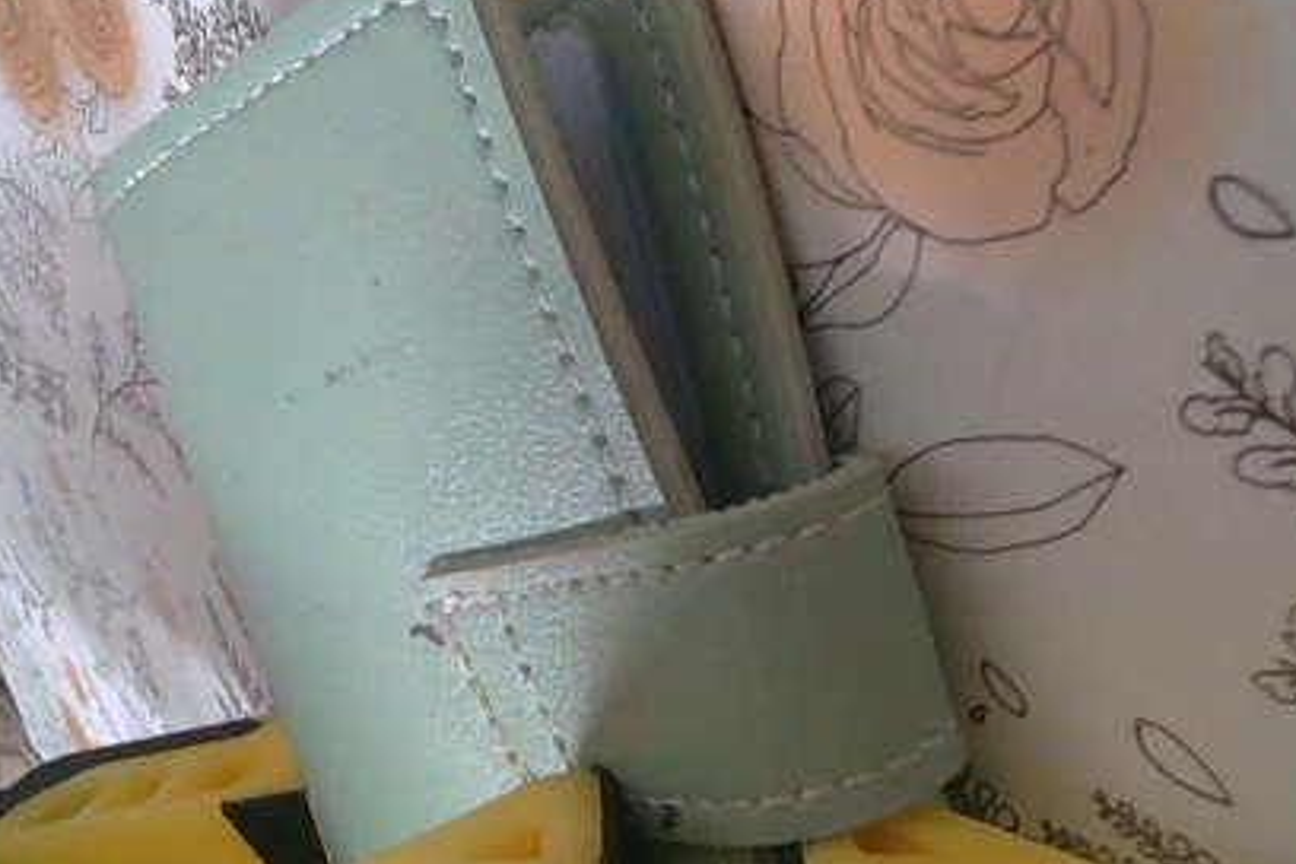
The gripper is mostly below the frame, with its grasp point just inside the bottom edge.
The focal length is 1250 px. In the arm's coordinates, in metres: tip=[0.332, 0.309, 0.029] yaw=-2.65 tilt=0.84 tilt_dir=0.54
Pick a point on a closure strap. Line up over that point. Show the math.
Closure strap: at (738, 662)
Spot straight below the gripper: (704, 833)
Offset right in the image ≈ 0.004 m
Offset up in the image ≈ 0.020 m
Image right, in the arm's axes = (cos(yaw), sin(yaw)) = (cos(-2.65), sin(-2.65)) = (-0.882, -0.472)
Image up, in the arm's axes = (-sin(yaw), cos(yaw)) = (0.472, -0.882)
Move = offset right * image right + offset up * image up = 0.004 * (-0.882, -0.472) + 0.020 * (0.472, -0.882) = (0.006, -0.020) m
Target = tip + move = (0.332, 0.309) + (0.006, -0.020) = (0.338, 0.289) m
Distance to move = sqrt(0.006^2 + (-0.020)^2) = 0.021 m
Lined up before moving (within 0.02 m)? 0.021 >= 0.02, so no
